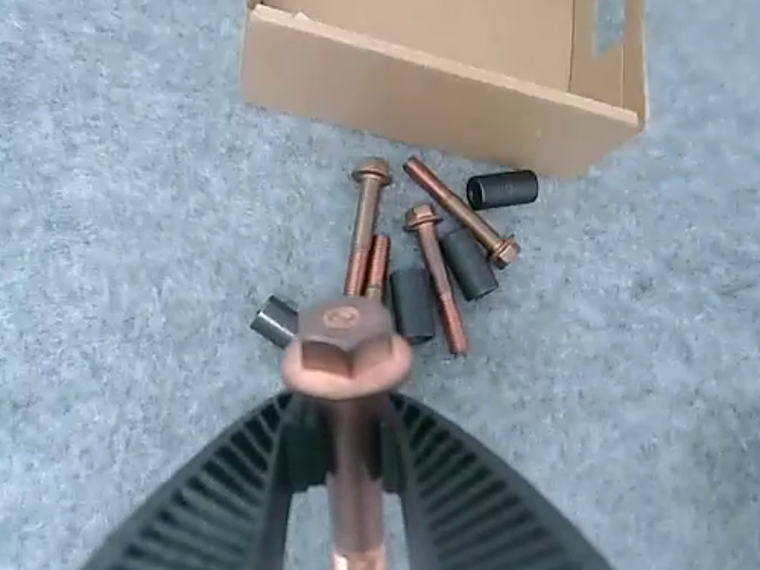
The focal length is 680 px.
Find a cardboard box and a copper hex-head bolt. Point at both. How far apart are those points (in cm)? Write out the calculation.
Cardboard box: at (475, 40), depth ≈ 39.6 cm
Copper hex-head bolt: at (374, 174), depth ≈ 34.1 cm
Gap in the image plane ≈ 10.3 cm
Depth gap = 39.6 - 34.1 = 5.5 cm
Straight-line distance = √(gap in the image plane² + depth gap²) = √(10.3² + 5.5²) = 11.7 cm
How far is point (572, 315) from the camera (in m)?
0.365
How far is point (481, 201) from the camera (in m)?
0.355
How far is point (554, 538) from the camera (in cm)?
8.8
